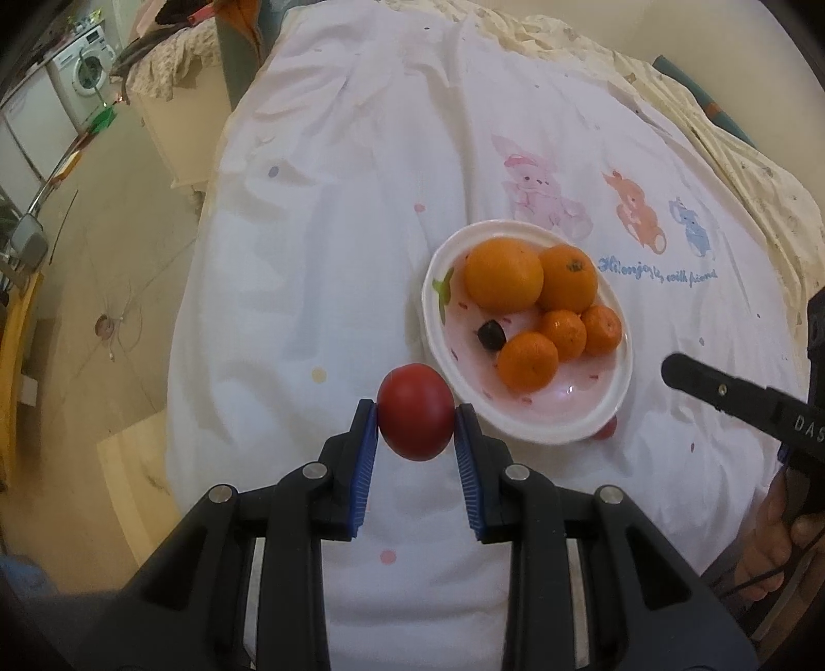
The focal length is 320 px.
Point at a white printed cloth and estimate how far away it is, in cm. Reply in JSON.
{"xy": [382, 131], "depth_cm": 29.2}
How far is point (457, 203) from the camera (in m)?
0.28
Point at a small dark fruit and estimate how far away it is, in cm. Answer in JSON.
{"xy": [491, 334], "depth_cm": 23.3}
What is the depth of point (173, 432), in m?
0.19
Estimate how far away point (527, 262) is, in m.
0.22
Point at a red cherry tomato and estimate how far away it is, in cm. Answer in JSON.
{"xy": [416, 411], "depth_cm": 11.3}
